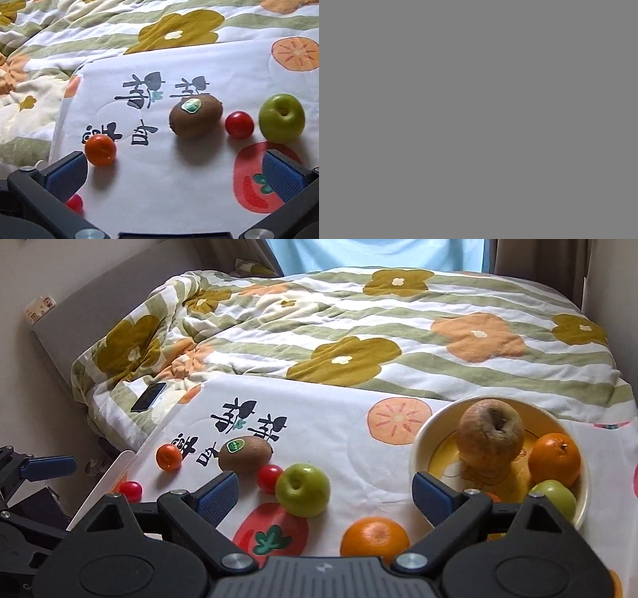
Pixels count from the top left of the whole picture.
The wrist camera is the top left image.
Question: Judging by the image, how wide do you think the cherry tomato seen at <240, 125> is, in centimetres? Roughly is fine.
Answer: 3 centimetres, roughly.

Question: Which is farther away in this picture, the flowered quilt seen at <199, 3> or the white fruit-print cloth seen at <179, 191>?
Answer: It would be the flowered quilt.

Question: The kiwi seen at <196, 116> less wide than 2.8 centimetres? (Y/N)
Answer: N.

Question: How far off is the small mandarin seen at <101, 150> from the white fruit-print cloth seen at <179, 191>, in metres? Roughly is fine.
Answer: 0.10 metres

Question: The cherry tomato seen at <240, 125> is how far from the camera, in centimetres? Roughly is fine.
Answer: It's about 30 centimetres away.

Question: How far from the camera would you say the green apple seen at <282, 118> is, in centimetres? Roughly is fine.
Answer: It's roughly 27 centimetres from the lens.

